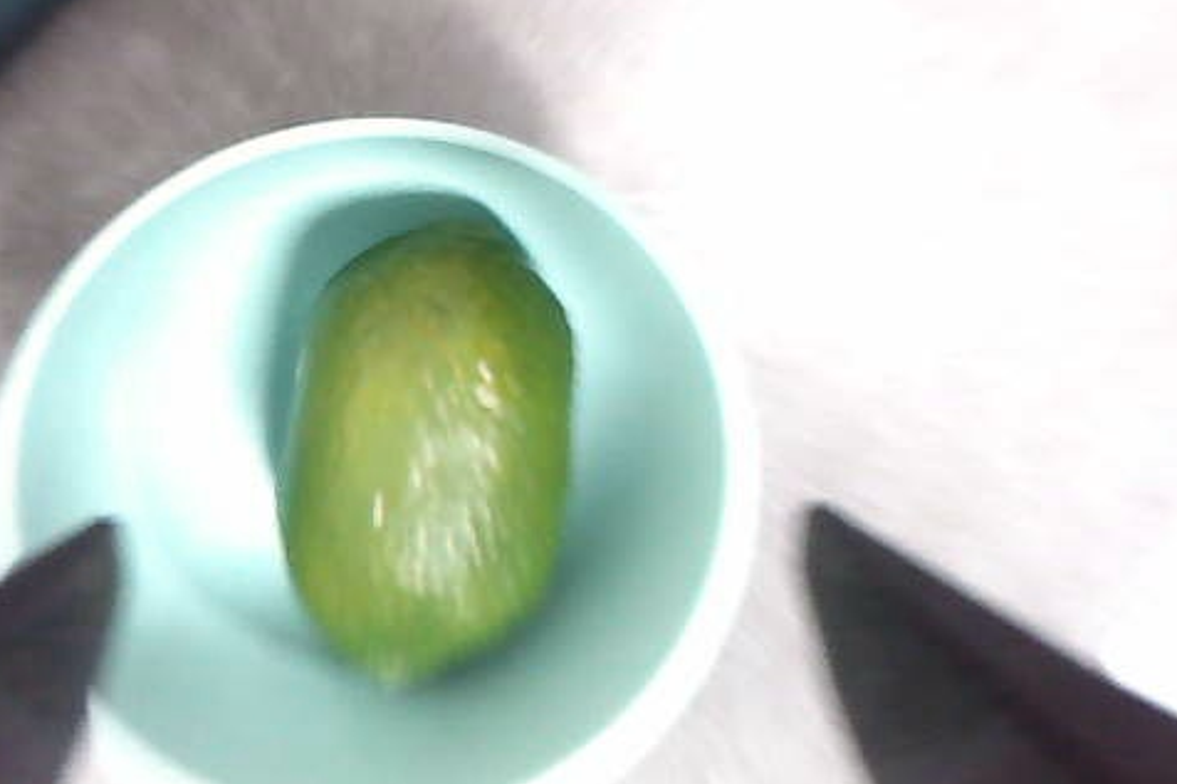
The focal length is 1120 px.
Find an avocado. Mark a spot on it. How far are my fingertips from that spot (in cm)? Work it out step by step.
Where the fingertips would meet: at (475, 540), depth ≈ 12.3 cm
Avocado: at (433, 392), depth ≈ 18.8 cm
Ahead = object depth - fingertip depth = 18.8 - 12.3 = 6.5 cm
Right of the fingertips ≈ -0.6 cm
Down from the fingertips ≈ -0.9 cm
Total distance = √(ahead² + right² + down²) = √(6.5² + (-0.6)² + (-0.9)²) = 6.6 cm
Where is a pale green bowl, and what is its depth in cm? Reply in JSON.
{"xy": [142, 404], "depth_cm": 23.2}
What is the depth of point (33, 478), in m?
0.18
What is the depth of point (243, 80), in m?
0.23
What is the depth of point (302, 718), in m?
0.21
